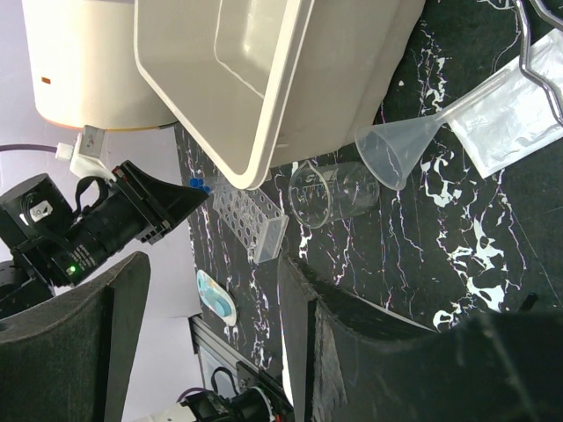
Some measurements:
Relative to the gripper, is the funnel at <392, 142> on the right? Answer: yes
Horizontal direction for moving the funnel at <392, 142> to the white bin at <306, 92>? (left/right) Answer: left
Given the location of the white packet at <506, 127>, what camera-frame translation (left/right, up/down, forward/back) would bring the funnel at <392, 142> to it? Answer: right by 6.1 centimetres, up by 0.3 centimetres, back by 4.1 centimetres
